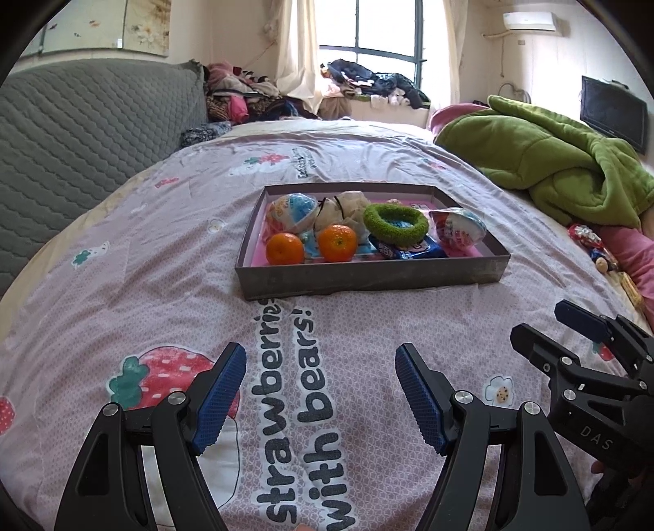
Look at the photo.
Q: From the camera's point of view, how much farther is the spot at <135, 151> than the spot at <450, 286>?
A: 433 mm
Q: From the camera's point of view, how much farther is the spot at <376, 267> than the spot at <333, 488>?
A: 114 mm
Q: From the camera's point of view, how much farther is the spot at <324, 454> than the spot at <156, 410>?
A: 64 mm
Q: Estimate the distance between the camera and the spot at <414, 298>.
A: 227 mm
Q: What's the 3D distance the spot at <376, 267> to the spot at <333, 488>?
A: 179 mm
Q: How far apart, point to point, are the spot at <450, 286> and the spot at <414, 298>?
A: 50 mm
Q: How much is the distance from the spot at <135, 151> to the spot at <156, 410>?
A: 1046 mm
